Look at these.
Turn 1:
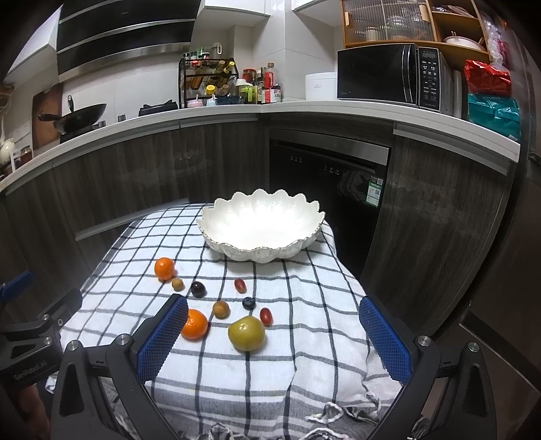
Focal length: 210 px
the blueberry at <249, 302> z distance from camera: 31.5 centimetres
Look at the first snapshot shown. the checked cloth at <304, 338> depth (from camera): 26.4 centimetres
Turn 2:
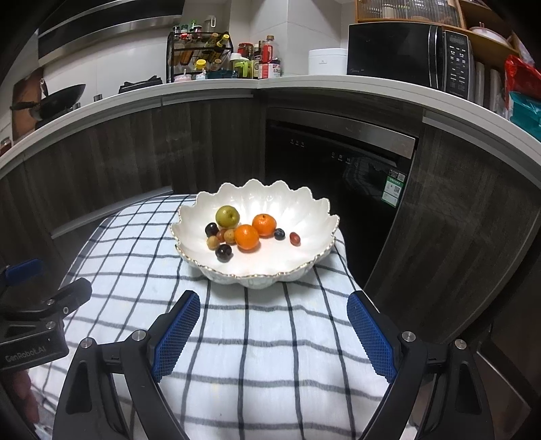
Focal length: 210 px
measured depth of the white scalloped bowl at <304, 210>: 42.1 centimetres
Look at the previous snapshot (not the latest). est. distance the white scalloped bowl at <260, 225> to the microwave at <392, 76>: 65.2 centimetres
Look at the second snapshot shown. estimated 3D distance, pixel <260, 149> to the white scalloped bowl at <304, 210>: 54.6 centimetres
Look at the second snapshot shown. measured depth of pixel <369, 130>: 42.4 centimetres
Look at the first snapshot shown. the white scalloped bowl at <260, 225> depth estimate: 54.5 centimetres
